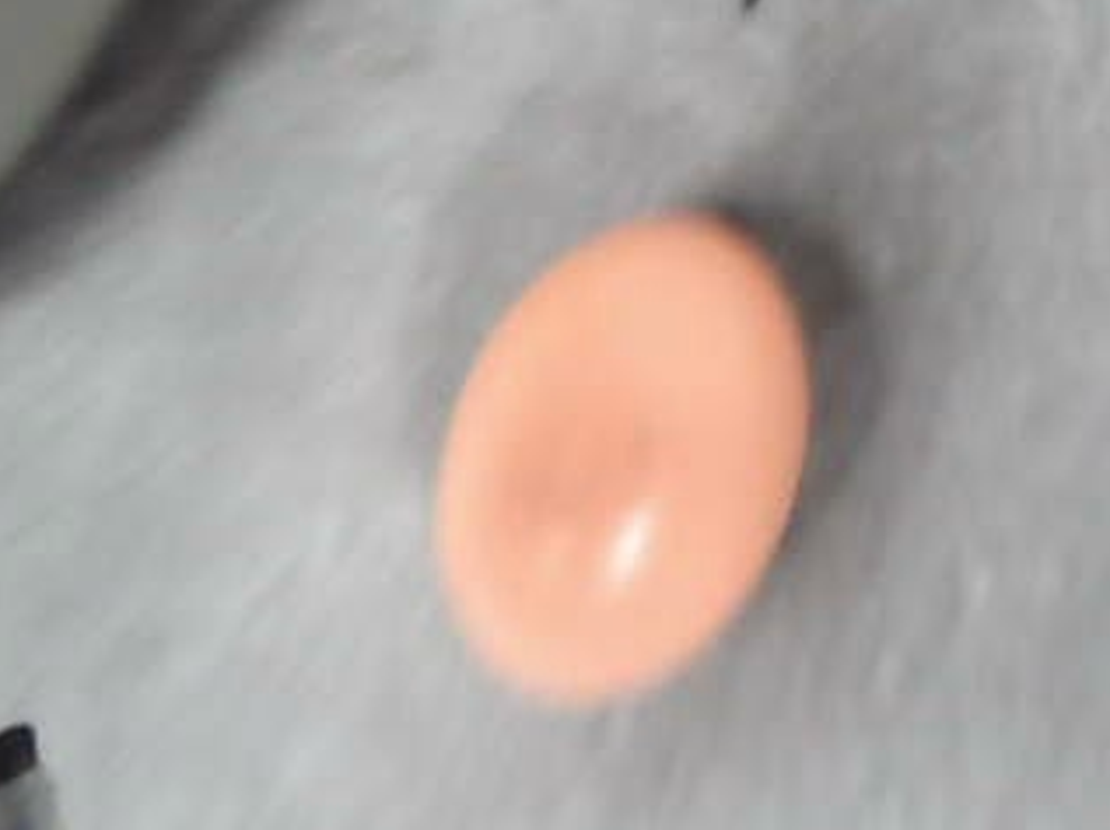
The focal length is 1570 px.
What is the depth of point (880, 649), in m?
0.210
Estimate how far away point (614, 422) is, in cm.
18.2
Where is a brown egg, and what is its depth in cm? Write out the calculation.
Position in the image: (621, 471)
Edge pixels: (511, 683), (737, 232)
Span in the image = √((737 − 511)² + (683 − 232)²) = 504 px
True span ≈ 6.1 cm
Depth = focal length × true span ÷ span in the image = 1570 × 6.1 ÷ 504 = 19.0 cm
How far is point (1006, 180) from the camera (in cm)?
21.1
